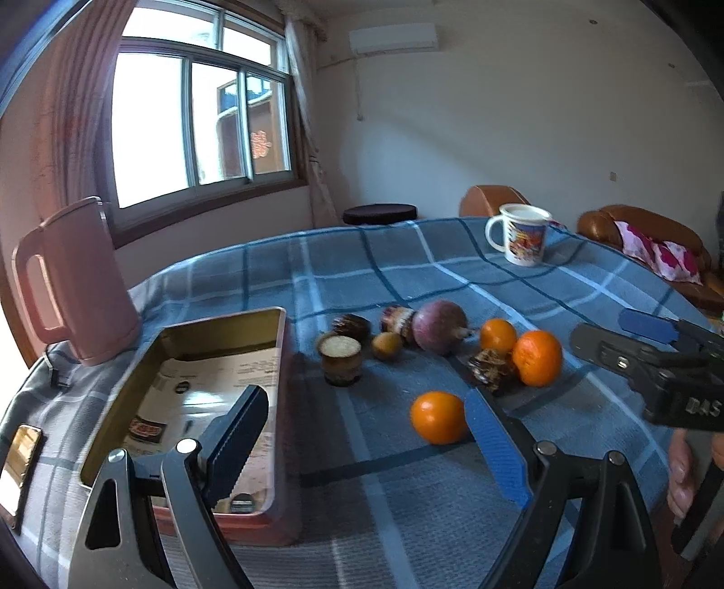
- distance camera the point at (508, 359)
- around 20.3 cm
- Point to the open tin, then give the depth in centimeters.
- (281, 362), 18.6 cm
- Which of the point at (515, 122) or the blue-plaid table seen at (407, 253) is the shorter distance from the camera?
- the blue-plaid table seen at (407, 253)
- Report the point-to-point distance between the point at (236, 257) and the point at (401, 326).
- around 32.7 cm
